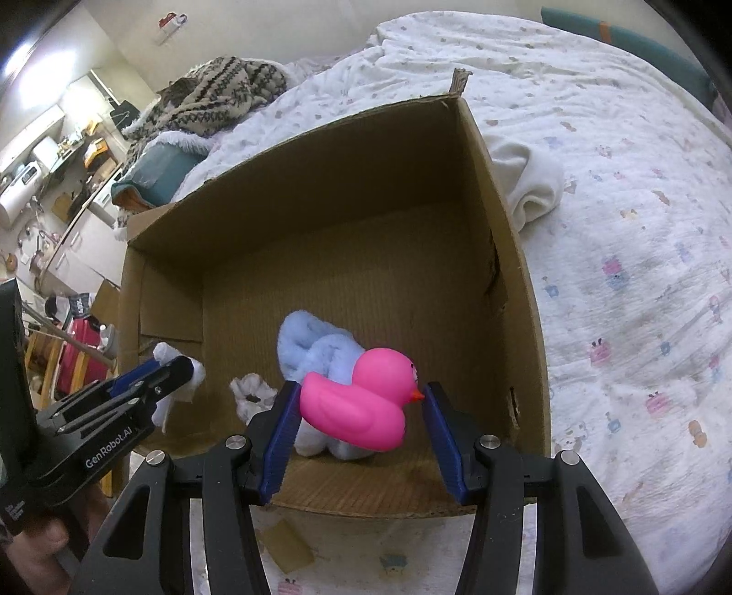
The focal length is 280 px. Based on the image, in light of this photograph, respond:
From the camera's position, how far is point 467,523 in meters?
0.130

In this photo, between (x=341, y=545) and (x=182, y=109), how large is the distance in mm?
885

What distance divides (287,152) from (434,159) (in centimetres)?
8.8

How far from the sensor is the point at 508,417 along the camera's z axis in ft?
0.457

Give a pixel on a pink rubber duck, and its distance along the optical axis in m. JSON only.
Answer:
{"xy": [362, 403], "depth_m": 0.100}

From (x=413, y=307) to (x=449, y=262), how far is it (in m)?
0.042

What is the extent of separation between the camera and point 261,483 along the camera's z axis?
0.210 feet

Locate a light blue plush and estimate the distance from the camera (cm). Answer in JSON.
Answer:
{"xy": [316, 343], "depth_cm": 15.6}

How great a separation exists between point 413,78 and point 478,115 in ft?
1.058

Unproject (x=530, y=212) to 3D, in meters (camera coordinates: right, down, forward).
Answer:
(0.139, -0.087, 0.192)

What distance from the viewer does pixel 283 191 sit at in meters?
0.170

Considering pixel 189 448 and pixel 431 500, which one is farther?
pixel 189 448

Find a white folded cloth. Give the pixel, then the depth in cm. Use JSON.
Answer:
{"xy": [531, 183], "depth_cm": 17.3}

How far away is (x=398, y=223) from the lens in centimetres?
21.0

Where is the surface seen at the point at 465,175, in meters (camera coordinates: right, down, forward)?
(0.064, -0.090, 0.154)

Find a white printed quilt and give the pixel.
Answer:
(641, 229)

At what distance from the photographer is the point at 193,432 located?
0.225m

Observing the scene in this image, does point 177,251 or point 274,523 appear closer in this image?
point 274,523

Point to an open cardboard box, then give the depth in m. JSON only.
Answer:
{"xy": [513, 256], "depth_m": 0.094}

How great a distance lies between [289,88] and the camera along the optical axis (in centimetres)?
70.0

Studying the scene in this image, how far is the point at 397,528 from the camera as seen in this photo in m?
0.147

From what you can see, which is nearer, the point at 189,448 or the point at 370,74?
the point at 189,448
